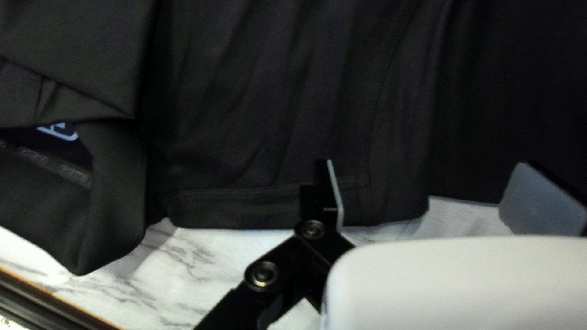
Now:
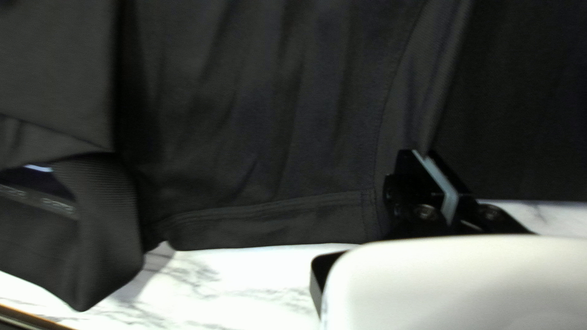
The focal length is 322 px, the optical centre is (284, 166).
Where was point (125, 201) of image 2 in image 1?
[137, 167]
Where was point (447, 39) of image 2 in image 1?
[439, 44]
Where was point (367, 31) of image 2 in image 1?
[369, 32]
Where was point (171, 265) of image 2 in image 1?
[170, 243]
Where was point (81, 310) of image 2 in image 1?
[78, 274]
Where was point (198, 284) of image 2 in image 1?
[193, 265]
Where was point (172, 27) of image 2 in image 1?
[199, 16]
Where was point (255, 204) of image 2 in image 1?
[255, 187]
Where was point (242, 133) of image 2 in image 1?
[250, 118]
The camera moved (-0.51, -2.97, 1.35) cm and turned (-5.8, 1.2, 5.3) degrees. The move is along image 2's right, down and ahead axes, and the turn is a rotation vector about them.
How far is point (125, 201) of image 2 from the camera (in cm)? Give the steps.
In image 1: (137, 167)
Lens distortion: small
With the camera's turn undone = (137, 167) rotated by (5.8, -1.2, -5.3) degrees = (128, 148)
Disparity in y = 148 - 201 = -53 px
Pixels from centre = 148 - 166 = -18 px
Depth = (focal length * move down - pixels from centre * move ahead) / disparity = (322 * (-2.97) - (-18) * 1.35) / (-53) = (-956.34 - (-24.3)) / (-53) = -932.04 / (-53) = 17.6 cm
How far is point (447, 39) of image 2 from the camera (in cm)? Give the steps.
In image 1: (439, 44)
Lens distortion: small
With the camera's turn undone = (439, 44) rotated by (5.8, -1.2, -5.3) degrees = (424, -8)
Disparity in y = -8 - 39 = -47 px
Pixels from centre = -8 - 166 = -174 px
Depth = (focal length * move down - pixels from centre * move ahead) / disparity = (322 * (-2.97) - (-174) * 1.35) / (-47) = (-956.34 - (-234.9)) / (-47) = -721.44 / (-47) = 15.3 cm
